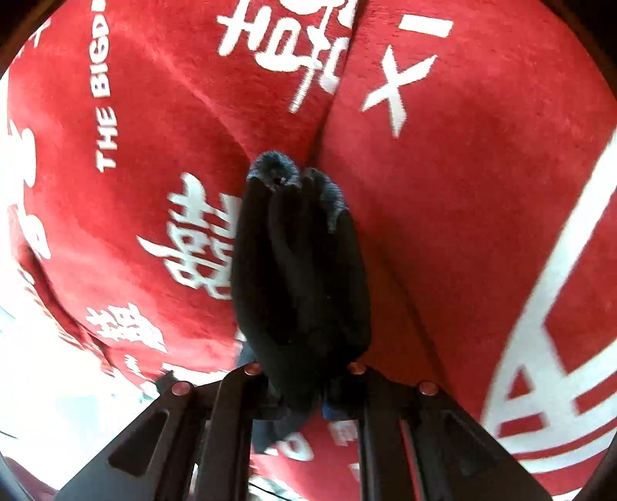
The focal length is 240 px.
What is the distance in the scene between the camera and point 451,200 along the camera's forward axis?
5.01 inches

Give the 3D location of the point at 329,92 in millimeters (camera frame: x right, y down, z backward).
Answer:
(25, -170, -192)

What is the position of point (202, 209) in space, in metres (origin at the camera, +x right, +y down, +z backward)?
(-0.119, -0.063, -0.256)

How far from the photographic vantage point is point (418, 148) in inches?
5.50

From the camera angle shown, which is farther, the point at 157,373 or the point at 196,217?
the point at 157,373

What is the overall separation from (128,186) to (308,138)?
236 millimetres

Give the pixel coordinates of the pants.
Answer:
[301,270]

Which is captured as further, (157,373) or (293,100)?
(157,373)

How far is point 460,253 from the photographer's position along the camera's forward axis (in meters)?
0.127

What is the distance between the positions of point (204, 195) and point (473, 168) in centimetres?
25.7

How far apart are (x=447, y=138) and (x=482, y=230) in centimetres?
6.4

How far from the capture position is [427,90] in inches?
4.68

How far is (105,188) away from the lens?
23.3 centimetres

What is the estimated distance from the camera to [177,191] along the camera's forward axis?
0.243 meters

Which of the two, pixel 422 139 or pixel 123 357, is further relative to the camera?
pixel 123 357

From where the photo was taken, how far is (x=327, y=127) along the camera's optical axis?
0.211 m

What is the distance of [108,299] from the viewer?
1.355ft

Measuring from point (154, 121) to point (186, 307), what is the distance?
325mm
